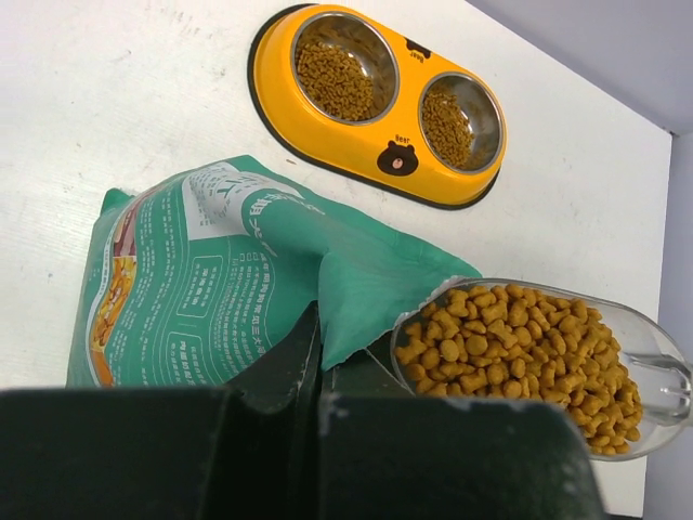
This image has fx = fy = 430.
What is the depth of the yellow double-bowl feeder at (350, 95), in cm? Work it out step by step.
Real size ≈ 35.2 cm
Edge pixels: (252, 46), (498, 170)
Size in the image = √((498 - 252)² + (170 - 46)²) = 275 px
Depth = focal length × real size / size in the image = 430 × 35.2 / 275 = 55.0 cm
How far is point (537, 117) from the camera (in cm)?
68.0
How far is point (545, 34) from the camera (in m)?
0.684
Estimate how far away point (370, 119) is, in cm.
50.4
